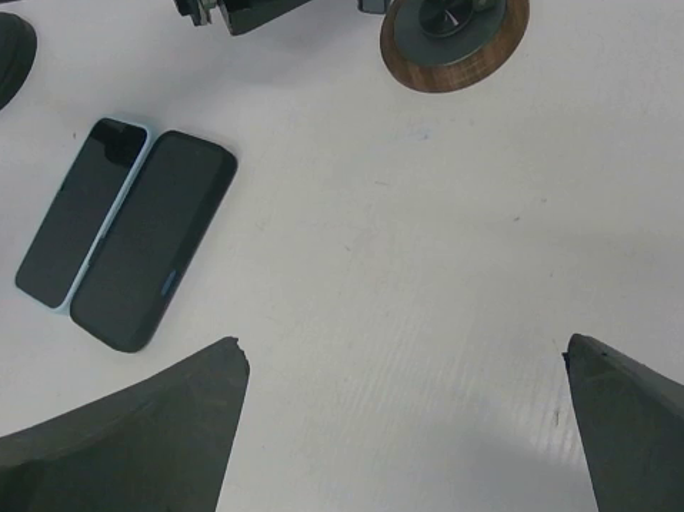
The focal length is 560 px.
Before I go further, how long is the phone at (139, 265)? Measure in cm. 14.9 centimetres
